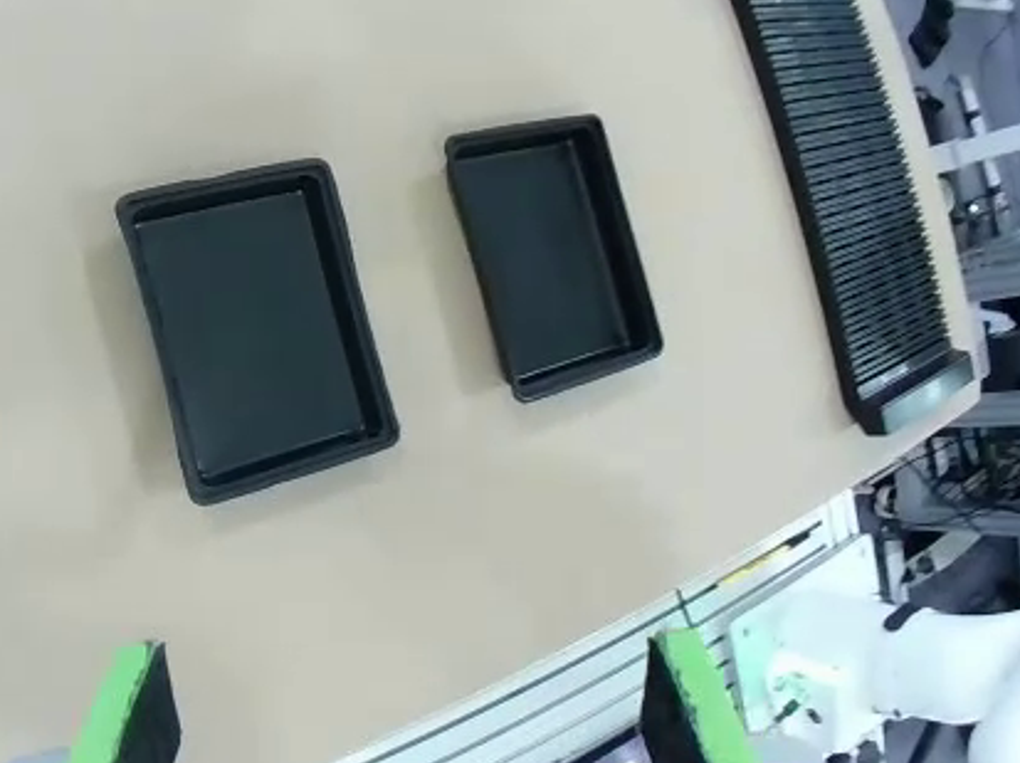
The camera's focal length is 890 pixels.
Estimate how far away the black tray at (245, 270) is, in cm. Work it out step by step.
Actual size ≈ 18.8 cm
Edges: (221, 179), (297, 476)
Size in pixels = √((297 − 221)² + (476 − 179)²) = 307 px
Depth = focal length × actual size ÷ size in pixels = 890 × 18.8 ÷ 307 = 54.5 cm
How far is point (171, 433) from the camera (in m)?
0.536
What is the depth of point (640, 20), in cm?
69.7
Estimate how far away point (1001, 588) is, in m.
2.350
